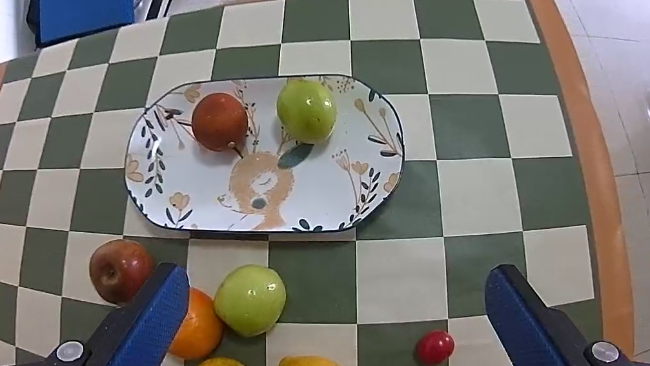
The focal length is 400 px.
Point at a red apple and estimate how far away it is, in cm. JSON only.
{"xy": [119, 270], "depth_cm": 30.3}
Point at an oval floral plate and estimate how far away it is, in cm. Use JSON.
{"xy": [371, 184], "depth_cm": 36.4}
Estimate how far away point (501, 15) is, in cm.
45.3
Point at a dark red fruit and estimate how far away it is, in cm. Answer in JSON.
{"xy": [219, 121], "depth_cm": 35.2}
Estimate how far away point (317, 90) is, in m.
0.36
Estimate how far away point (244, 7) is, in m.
0.48
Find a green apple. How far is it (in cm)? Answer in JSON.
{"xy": [306, 111], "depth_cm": 35.1}
